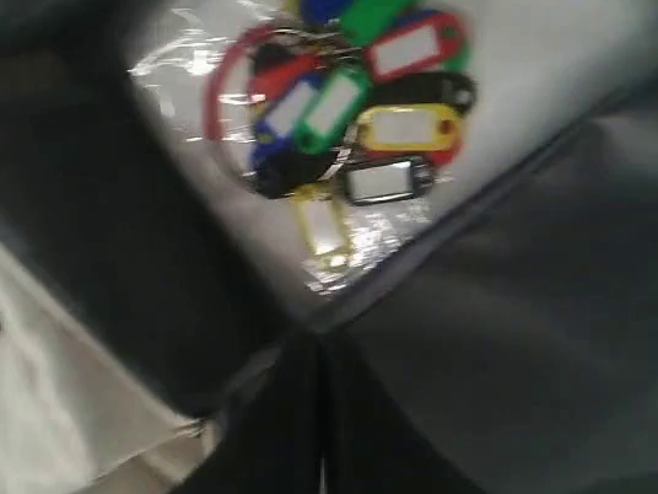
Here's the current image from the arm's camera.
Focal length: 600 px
For point (76,408) and point (194,210), which is farther from the camera?
A: point (76,408)
B: point (194,210)
B
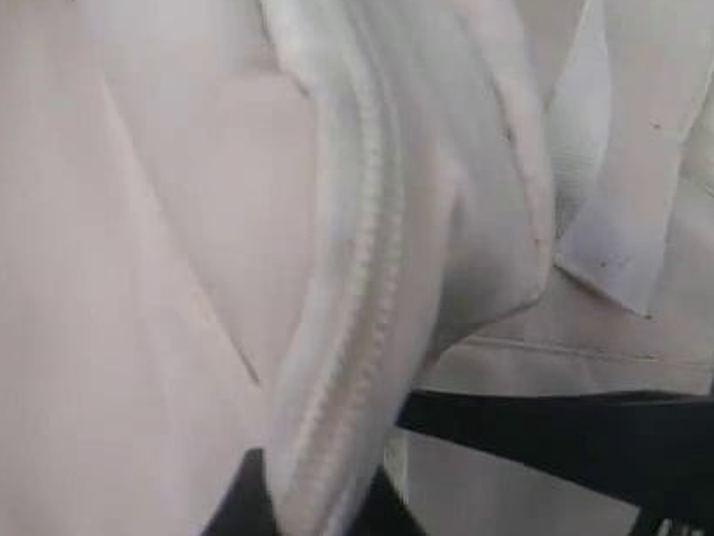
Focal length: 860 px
For point (98,315) and point (568,311), which is farther from the camera?
A: point (98,315)
B: point (568,311)
B
